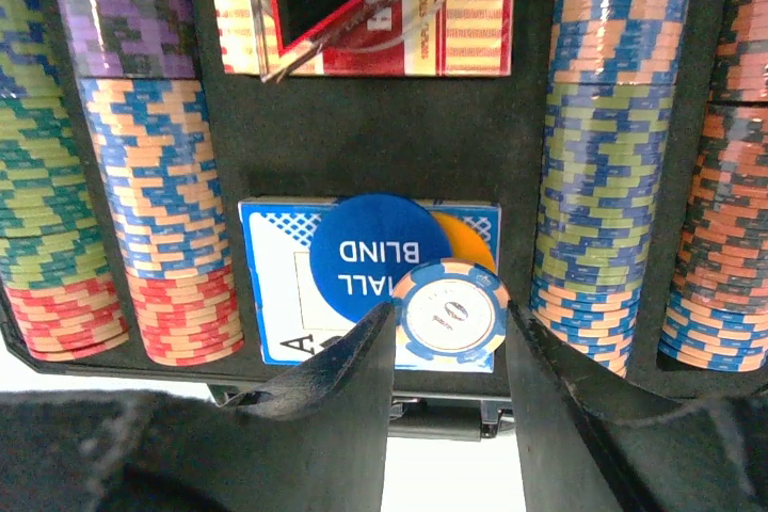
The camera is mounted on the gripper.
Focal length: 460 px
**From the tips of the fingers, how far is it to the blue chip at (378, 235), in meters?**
About 0.034m straight-line.

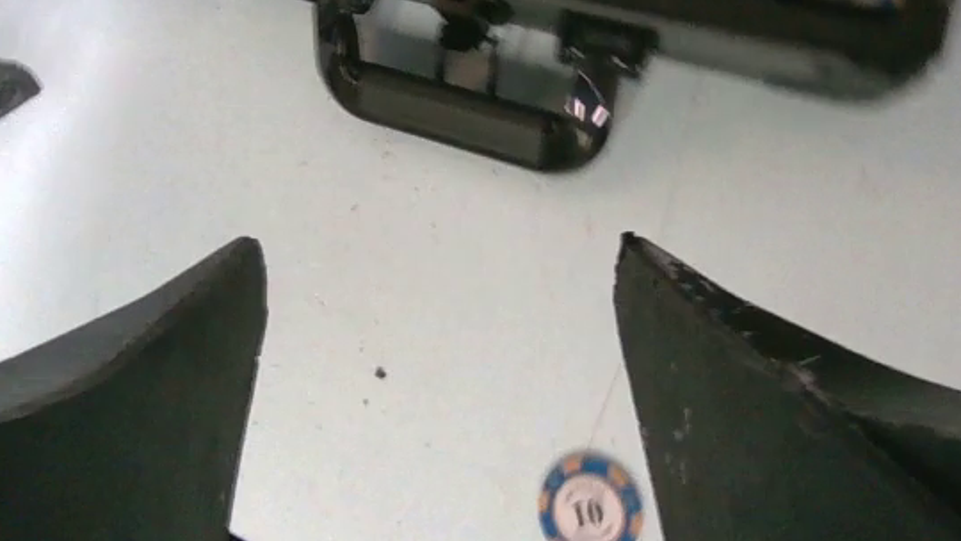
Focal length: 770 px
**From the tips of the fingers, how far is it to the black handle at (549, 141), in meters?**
About 0.167m straight-line.

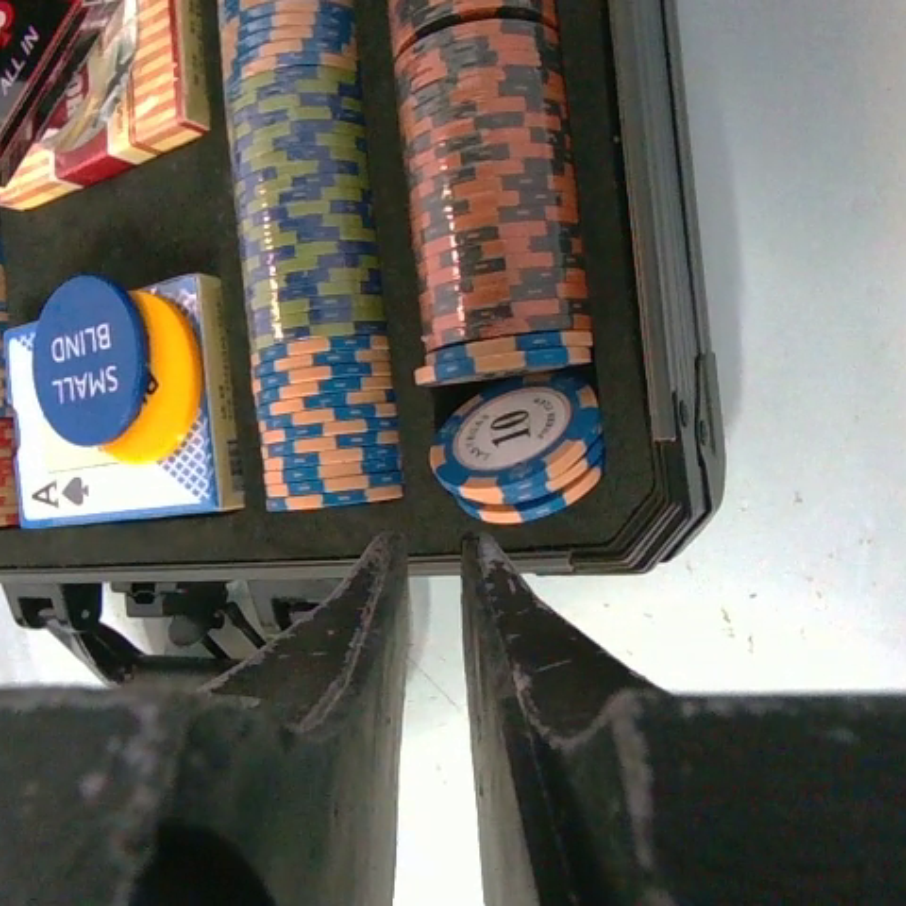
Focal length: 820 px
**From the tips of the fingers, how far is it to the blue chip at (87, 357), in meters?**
About 0.135m straight-line.

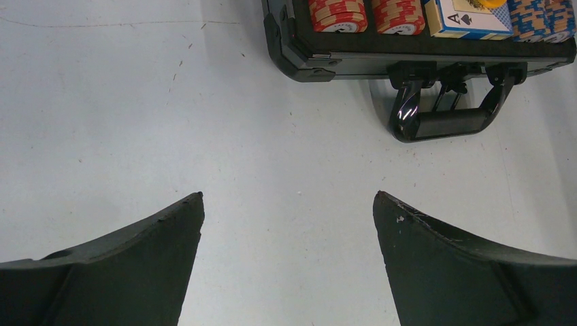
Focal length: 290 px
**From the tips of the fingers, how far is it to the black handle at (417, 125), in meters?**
About 0.159m straight-line.

